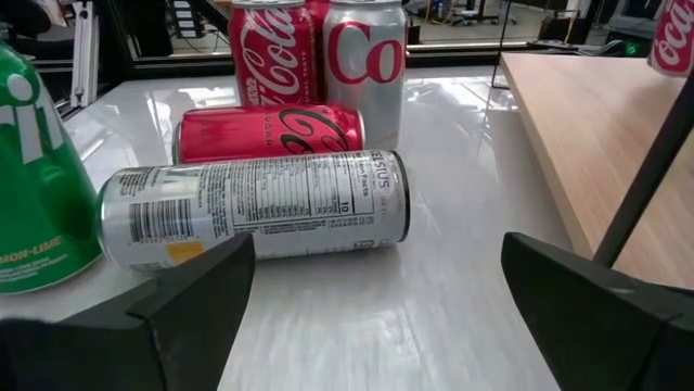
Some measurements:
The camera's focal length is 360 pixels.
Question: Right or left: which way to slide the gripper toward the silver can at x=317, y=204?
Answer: Left for the silver can at x=317, y=204.

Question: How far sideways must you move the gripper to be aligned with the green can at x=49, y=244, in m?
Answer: 0.160 m to the left or so.

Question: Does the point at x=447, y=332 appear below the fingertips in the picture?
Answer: Yes.

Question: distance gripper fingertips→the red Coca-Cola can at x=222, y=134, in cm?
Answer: Something like 15.4 cm.

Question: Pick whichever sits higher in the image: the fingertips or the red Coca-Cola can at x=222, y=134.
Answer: The red Coca-Cola can at x=222, y=134 is higher in the image.

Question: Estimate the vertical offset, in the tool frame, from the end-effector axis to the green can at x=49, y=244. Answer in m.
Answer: Move the gripper 0.029 m down.

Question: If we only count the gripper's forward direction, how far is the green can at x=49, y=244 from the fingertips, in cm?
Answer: 6.1 cm.

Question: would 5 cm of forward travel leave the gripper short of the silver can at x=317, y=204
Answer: yes

